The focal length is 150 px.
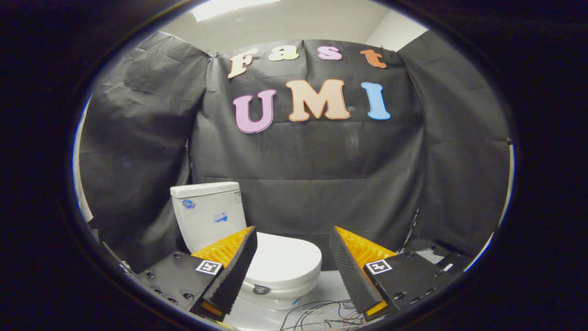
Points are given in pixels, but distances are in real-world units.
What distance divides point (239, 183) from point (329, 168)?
1.722 feet

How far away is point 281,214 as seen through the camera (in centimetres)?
80.2

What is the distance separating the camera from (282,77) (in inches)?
28.77

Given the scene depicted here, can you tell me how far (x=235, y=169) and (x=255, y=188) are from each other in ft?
0.586

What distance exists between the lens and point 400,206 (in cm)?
68.0

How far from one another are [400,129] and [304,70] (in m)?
0.690

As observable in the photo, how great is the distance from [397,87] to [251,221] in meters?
1.312

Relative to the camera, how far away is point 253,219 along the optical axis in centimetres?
82.5

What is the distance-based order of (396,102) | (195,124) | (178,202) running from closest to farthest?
(178,202) < (396,102) < (195,124)

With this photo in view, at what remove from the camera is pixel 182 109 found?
2.218ft

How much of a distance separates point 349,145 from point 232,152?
0.670 m

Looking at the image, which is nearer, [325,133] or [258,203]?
[325,133]

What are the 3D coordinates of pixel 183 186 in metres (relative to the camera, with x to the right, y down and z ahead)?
(-0.454, 0.070, 0.469)

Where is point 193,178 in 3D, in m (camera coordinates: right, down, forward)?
(-0.741, 0.057, 0.878)

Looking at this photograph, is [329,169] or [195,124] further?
[195,124]

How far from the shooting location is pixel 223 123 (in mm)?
850

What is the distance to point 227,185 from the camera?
1.985 ft

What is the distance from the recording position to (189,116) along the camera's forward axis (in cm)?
76.9

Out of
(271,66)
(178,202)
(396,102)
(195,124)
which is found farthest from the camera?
(195,124)

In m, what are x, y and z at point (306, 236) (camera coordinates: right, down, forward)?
(0.046, 0.422, 0.779)

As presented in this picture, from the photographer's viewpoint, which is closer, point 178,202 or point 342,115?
point 178,202

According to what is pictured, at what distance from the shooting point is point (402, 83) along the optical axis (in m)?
0.621

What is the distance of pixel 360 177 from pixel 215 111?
40.76 inches
